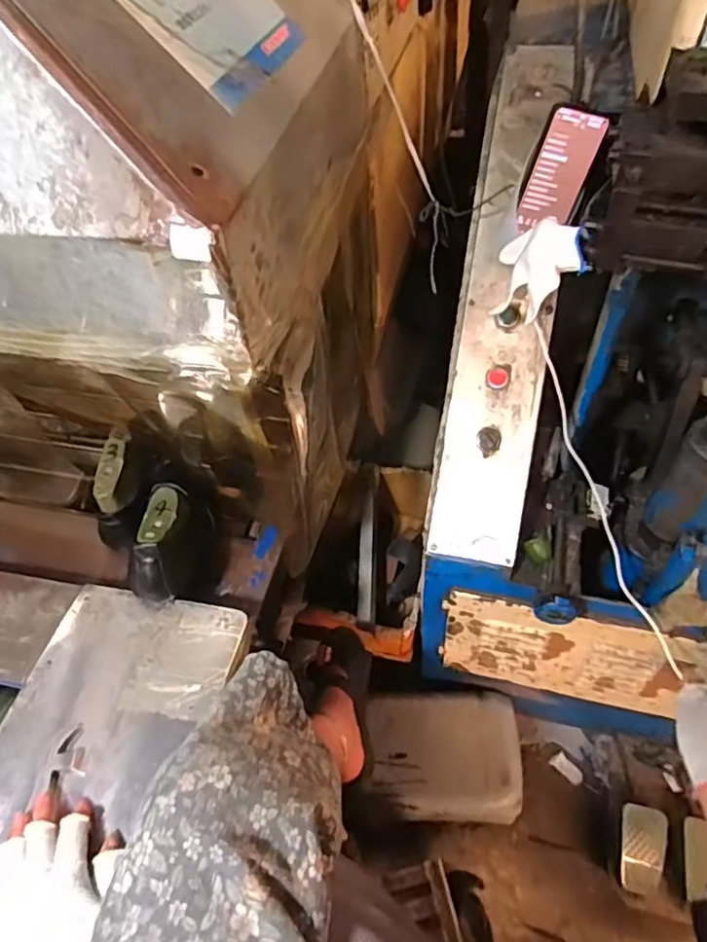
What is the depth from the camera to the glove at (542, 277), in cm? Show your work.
Opposite edges: (490, 314), (578, 227)
Actual size across the view ≈ 13.9 cm
Apparent size = sqrt((578 - 490)^2 + (314 - 227)^2) = 124 px
Focal length ≈ 610 px
Depth = focal length * actual size / apparent size = 610 * 13.9 / 124 = 68.4 cm
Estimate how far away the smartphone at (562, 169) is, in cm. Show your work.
Opposite edges: (575, 106), (521, 234)
Actual size across the view ≈ 16.9 cm
Apparent size = sqrt((575 - 521)^2 + (234 - 106)^2) = 139 px
Depth = focal length * actual size / apparent size = 610 * 16.9 / 139 = 74.2 cm
